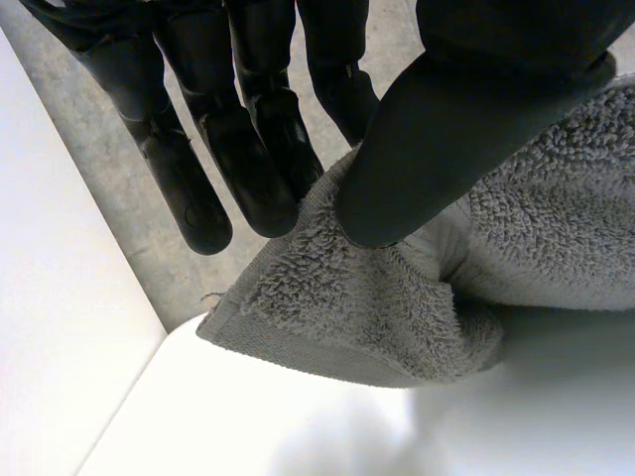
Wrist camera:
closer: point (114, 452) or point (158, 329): Point (114, 452)
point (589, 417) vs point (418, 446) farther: Point (418, 446)
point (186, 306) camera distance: 655mm
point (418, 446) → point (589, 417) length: 85mm
